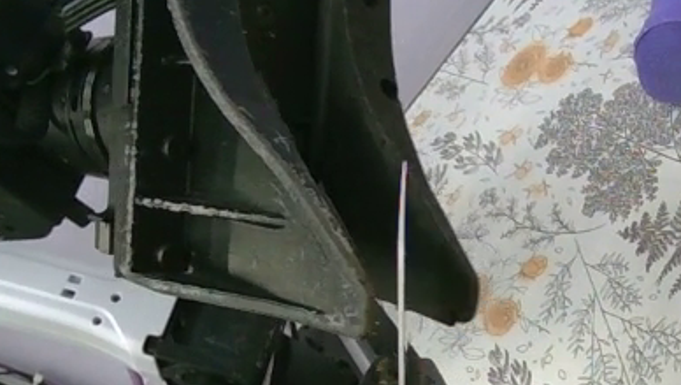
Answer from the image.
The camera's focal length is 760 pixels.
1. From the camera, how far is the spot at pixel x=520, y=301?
about 485mm
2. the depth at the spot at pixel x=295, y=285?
about 189mm
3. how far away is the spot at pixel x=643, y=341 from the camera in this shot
about 394mm
